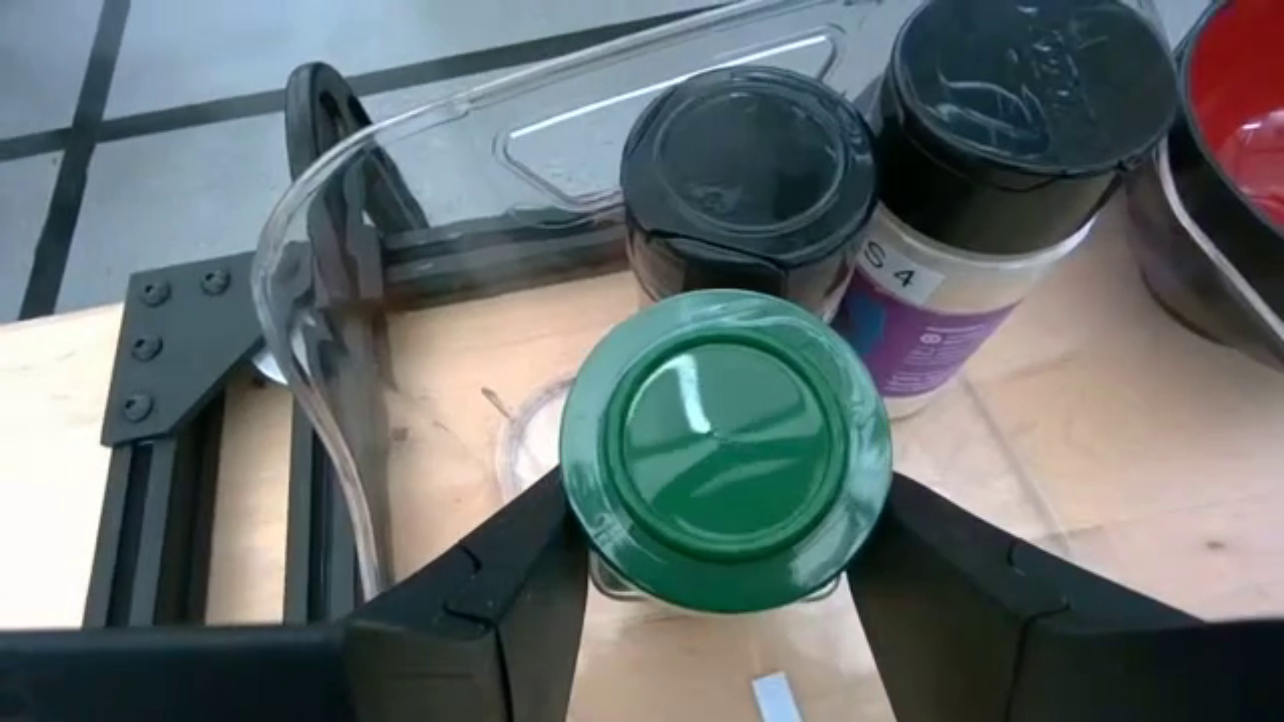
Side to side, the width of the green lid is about 0.042 metres.
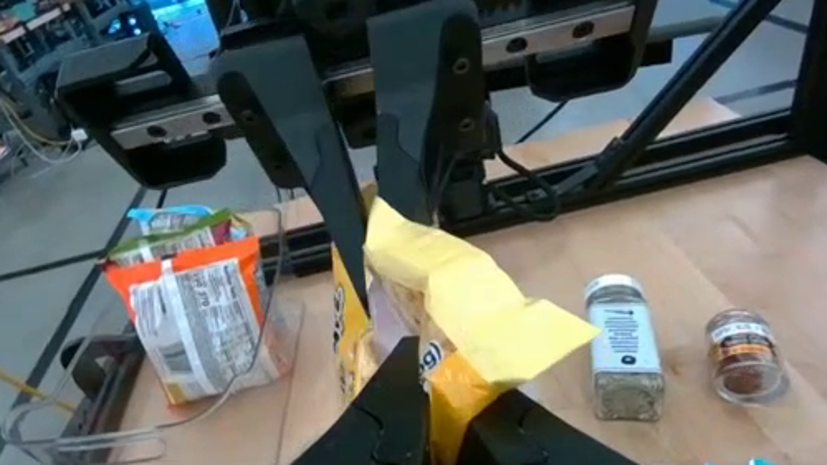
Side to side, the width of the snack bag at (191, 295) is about 0.099 metres.
